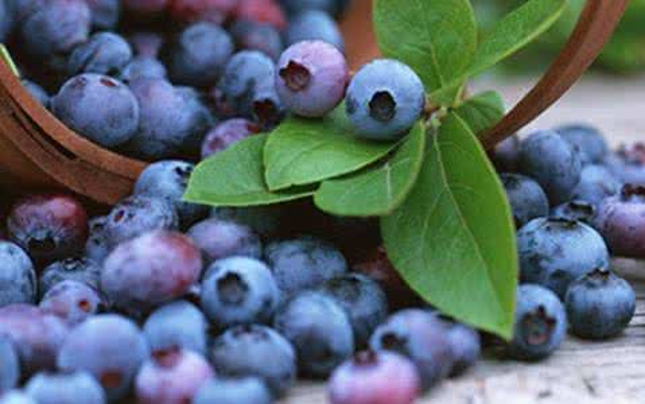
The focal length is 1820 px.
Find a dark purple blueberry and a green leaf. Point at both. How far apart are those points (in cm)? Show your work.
Dark purple blueberry: at (150, 271), depth ~ 29.3 cm
Green leaf: at (457, 234), depth ~ 30.1 cm
Difference across the image ~ 5.0 cm
Depth difference = 30.1 - 29.3 = 0.8 cm
Total distance = sqrt(difference across the image**2 + depth difference**2) = sqrt(5.0**2 + 0.8**2) = 5.1 cm
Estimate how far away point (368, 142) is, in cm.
32.4
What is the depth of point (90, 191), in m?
0.343
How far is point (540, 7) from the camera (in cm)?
31.2
